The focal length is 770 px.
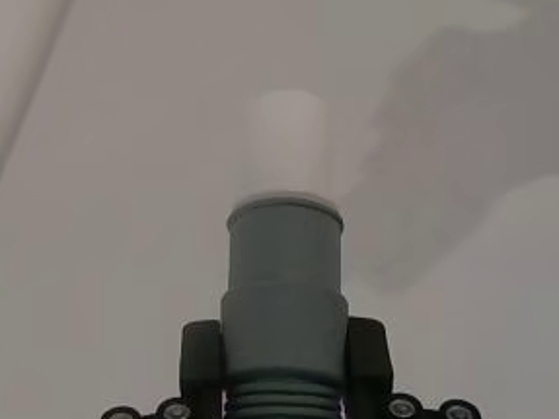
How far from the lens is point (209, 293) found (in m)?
0.344

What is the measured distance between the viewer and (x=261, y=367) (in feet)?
0.494

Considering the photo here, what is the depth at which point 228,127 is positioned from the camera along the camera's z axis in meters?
0.388

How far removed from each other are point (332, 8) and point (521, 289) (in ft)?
0.605

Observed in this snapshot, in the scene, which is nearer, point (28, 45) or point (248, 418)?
point (248, 418)

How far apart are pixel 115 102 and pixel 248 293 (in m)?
0.291

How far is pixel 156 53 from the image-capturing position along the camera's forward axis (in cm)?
43.4

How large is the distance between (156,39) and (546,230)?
0.246m

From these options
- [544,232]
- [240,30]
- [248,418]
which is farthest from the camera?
[240,30]

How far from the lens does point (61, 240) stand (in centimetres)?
38.9

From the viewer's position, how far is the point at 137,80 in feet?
1.405

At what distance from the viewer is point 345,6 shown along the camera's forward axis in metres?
0.399

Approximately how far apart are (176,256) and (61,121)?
127 mm

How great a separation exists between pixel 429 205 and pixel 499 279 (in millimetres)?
46

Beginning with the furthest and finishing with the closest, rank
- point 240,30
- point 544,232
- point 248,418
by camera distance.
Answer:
point 240,30 → point 544,232 → point 248,418

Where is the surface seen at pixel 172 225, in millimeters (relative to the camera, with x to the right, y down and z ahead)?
(-52, 8, 370)

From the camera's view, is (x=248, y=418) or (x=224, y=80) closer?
(x=248, y=418)

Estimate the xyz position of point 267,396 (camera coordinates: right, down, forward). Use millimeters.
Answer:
(-2, 37, 149)

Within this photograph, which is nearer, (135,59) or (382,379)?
(382,379)

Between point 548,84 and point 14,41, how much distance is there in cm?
34.7

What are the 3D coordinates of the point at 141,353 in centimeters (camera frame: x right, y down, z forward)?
(-6.2, 6.5, 33.9)

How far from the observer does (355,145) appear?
1.167ft

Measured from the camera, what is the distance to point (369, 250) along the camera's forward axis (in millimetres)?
326
